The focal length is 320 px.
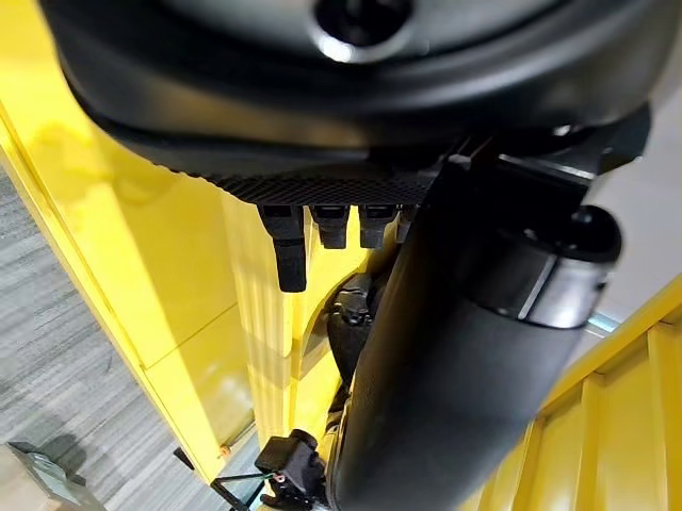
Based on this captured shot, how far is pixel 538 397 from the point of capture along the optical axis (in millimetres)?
60

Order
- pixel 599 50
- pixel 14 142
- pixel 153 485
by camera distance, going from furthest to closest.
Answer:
pixel 153 485 → pixel 14 142 → pixel 599 50

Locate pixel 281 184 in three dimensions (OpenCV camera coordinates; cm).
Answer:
(-2.0, -2.2, 8.6)

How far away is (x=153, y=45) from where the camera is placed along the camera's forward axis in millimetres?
42

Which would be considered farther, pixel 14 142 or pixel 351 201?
pixel 14 142

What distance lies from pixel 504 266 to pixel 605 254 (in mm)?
15

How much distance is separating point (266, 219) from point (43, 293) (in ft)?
2.45

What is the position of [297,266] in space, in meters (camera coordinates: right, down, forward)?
(-0.028, -0.001, 0.152)

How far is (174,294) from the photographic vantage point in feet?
1.97

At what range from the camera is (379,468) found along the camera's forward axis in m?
0.08

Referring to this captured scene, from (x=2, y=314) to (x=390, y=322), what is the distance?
83.1 cm

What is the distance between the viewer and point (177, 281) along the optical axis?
1.949 ft

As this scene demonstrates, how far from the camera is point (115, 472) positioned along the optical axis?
888 millimetres

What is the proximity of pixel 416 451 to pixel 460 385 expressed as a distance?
2.3cm

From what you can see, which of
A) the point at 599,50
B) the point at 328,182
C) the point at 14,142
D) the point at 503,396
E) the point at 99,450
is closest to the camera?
the point at 599,50

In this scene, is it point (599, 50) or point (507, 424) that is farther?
point (507, 424)

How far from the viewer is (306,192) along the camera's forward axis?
90 millimetres

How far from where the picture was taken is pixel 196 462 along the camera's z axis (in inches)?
33.61

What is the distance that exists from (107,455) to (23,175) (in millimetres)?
794

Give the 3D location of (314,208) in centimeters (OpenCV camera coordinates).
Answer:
(-1.7, -2.5, 13.3)

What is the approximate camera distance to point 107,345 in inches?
29.05

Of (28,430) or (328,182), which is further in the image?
(28,430)
